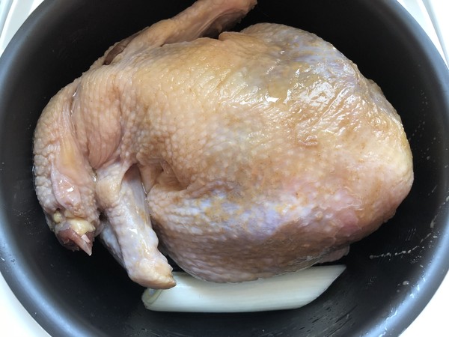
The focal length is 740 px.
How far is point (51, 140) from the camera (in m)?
0.388
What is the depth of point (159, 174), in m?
0.389
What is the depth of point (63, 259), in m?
0.397
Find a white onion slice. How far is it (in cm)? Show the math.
Location: (242, 292)
Opposite edges: (144, 302), (344, 268)
Size in pixels = sqrt((344 - 144)**2 + (302 - 268)**2) = 203 px
Real size ~ 11.2 cm
Depth = focal length * real size / size in pixels = 740 * 11.2 / 203 = 40.8 cm
